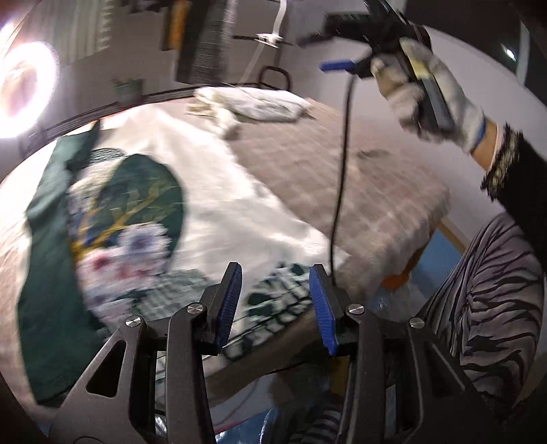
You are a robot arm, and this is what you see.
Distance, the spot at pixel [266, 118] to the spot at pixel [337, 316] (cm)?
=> Approx. 45.0 cm.
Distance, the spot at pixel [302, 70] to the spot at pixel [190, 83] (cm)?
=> Approx. 92.1 cm.
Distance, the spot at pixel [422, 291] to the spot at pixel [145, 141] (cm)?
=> Approx. 94.0 cm.
